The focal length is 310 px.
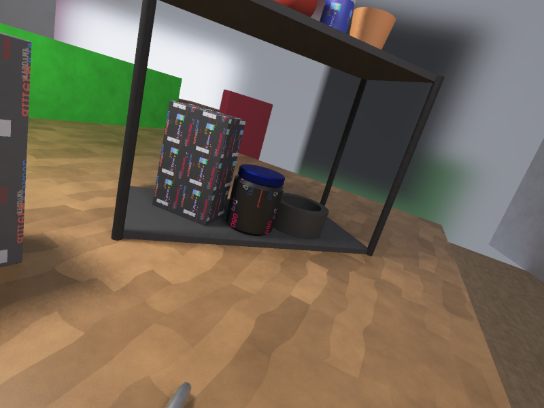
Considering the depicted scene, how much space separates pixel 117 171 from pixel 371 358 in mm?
582

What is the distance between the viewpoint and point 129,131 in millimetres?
351

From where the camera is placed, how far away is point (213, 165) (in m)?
0.454

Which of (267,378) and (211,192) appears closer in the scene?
(267,378)

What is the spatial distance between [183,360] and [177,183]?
11.34 inches

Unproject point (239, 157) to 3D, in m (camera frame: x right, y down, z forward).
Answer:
(-0.125, -0.177, 1.183)

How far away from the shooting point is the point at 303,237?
53.9 centimetres

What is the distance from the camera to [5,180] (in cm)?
26.8

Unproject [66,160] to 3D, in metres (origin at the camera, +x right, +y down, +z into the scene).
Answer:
(-0.409, -0.086, 0.622)

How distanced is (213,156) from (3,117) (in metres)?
0.239

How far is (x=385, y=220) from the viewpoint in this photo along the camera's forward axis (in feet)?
1.824

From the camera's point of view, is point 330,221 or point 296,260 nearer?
point 296,260

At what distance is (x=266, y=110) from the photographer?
85.44 inches

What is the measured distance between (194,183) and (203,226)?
0.066 m

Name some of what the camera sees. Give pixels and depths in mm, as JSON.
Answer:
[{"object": "jar", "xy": [254, 200], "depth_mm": 469}, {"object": "box", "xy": [197, 162], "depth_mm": 461}]

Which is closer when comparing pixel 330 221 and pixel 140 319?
pixel 140 319

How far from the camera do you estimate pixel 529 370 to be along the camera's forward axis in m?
1.744

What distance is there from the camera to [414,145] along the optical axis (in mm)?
517
